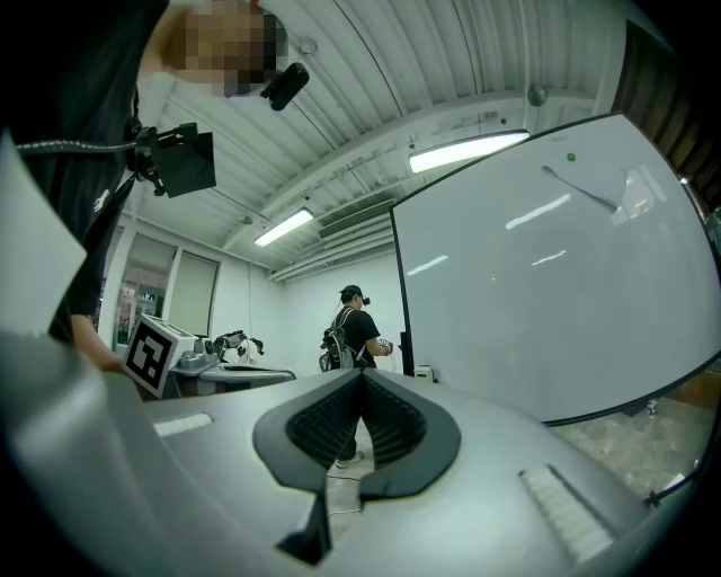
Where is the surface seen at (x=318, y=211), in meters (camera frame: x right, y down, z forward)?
(-0.590, -1.002, 2.111)

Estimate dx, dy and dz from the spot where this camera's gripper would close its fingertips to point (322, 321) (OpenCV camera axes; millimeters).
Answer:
(-736, 597, 2977)

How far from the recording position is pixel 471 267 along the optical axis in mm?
454

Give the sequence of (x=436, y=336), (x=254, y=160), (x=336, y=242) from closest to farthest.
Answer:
1. (x=436, y=336)
2. (x=254, y=160)
3. (x=336, y=242)

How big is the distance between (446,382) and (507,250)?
0.42 metres

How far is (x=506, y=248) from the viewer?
0.39 metres

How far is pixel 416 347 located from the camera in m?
0.54

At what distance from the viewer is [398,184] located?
151.9cm

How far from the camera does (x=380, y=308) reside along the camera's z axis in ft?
8.47

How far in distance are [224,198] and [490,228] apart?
2.57m

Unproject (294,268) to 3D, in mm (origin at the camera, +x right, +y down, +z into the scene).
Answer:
(-1249, -332, 2987)

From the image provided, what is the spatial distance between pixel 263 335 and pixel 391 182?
3.56 meters

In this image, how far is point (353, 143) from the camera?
1.20 metres

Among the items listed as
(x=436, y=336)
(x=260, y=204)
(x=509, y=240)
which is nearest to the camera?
(x=509, y=240)

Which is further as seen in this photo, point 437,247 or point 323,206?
point 323,206

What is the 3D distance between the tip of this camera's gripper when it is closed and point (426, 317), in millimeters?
483

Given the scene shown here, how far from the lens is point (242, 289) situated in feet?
9.84

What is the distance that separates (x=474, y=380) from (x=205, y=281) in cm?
388.0

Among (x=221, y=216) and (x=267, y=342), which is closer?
(x=221, y=216)

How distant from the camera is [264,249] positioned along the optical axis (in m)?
2.84

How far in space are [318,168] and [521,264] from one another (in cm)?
165.8

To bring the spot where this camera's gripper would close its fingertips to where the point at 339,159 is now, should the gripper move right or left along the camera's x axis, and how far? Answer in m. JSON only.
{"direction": "left", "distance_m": 0.192}

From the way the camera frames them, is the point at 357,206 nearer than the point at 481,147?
No

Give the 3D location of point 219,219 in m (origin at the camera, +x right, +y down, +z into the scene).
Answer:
(-2.075, -0.979, 1.934)

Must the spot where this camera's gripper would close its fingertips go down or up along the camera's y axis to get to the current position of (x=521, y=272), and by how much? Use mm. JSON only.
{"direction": "up", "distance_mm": 92}

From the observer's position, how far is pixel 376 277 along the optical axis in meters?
2.68

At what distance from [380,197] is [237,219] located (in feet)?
6.62
